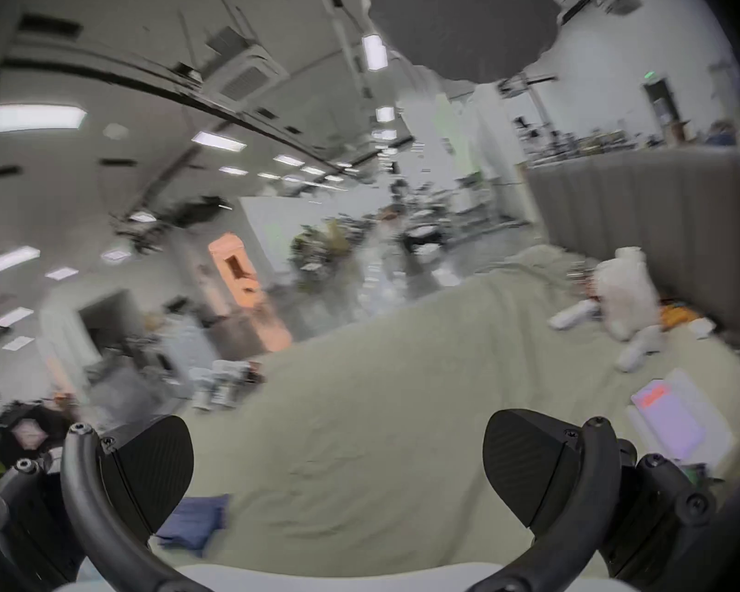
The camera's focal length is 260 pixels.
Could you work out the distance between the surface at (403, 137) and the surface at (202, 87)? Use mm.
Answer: Best guess: 5945 mm.
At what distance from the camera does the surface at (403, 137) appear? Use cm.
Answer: Estimated at 671.9 cm.
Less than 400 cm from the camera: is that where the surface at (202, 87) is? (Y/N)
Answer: Y.
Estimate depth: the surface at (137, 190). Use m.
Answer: Approximately 5.488 m.
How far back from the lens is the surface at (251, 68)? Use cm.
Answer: The surface at (251, 68) sits about 217.5 cm away.
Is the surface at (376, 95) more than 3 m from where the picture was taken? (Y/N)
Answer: Y.
